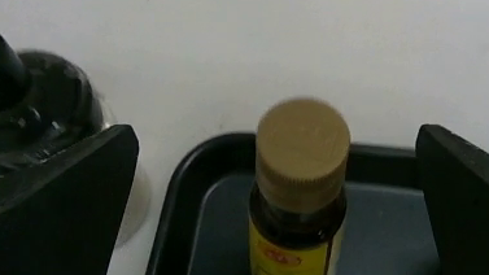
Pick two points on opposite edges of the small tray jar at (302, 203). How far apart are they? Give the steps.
Real span ≈ 3.5 cm
Edge pixels: (249, 201), (345, 206)
Apparent span = √((345 − 249)² + (206 − 201)²) = 96 px
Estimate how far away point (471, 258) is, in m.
0.104
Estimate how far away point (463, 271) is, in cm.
11.0
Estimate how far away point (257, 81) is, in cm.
34.5
